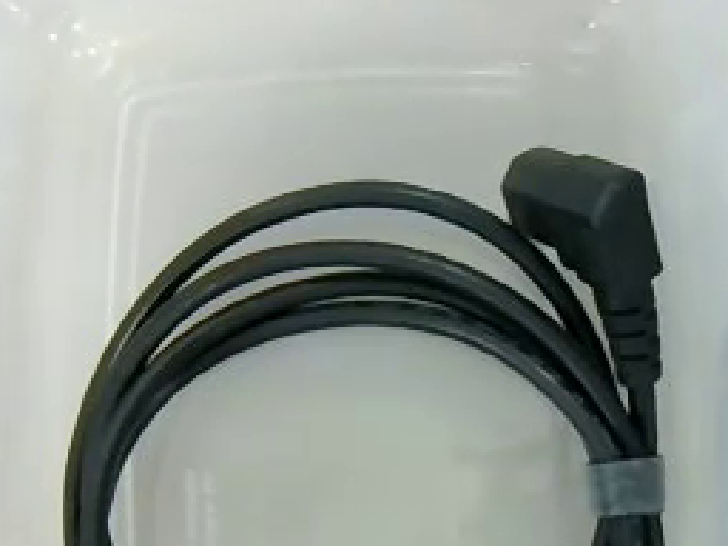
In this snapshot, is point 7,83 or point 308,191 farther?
point 7,83

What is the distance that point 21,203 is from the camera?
0.28 m

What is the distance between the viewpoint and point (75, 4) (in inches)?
10.72

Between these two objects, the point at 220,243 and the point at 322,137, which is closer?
the point at 220,243

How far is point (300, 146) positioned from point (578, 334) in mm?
91

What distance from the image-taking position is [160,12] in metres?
0.28

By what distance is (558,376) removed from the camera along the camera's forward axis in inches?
9.18

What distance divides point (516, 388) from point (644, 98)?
8.3cm

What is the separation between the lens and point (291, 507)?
264 mm

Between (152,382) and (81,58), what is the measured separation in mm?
95

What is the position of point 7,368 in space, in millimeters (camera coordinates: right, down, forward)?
(-97, 23, 270)

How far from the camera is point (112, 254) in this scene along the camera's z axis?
0.28 metres

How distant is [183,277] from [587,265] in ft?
0.32

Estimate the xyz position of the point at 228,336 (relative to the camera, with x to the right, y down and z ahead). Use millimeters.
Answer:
(-33, 15, 254)

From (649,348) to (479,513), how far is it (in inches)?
2.59

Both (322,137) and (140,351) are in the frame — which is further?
(322,137)

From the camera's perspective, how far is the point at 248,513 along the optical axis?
0.871 feet

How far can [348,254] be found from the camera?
247mm

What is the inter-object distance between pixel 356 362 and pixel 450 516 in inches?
1.83

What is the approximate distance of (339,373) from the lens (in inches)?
10.49

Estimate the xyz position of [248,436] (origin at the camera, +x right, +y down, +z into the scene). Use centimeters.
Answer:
(-3.1, 4.2, 26.8)
